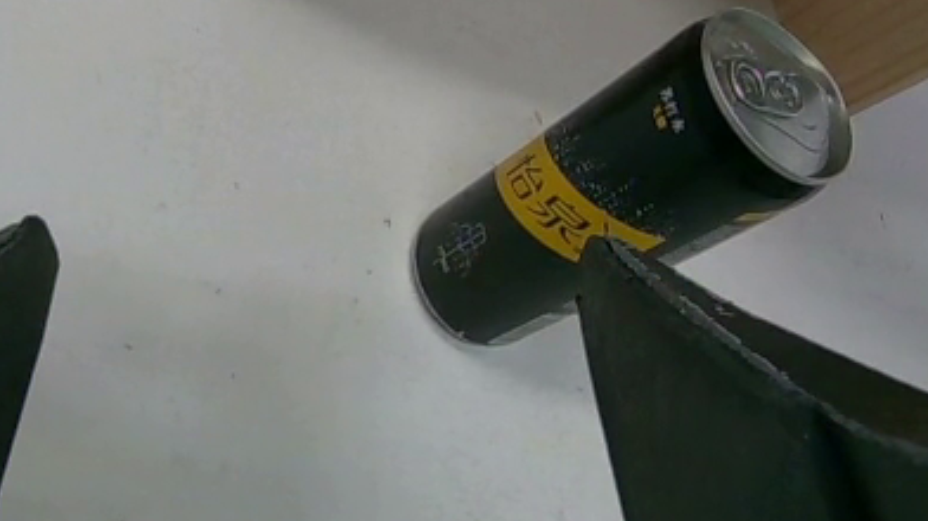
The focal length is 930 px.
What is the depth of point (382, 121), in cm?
36.7
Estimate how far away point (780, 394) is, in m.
0.09
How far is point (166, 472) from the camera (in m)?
0.27
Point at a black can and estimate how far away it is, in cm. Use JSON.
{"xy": [723, 129], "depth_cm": 23.1}
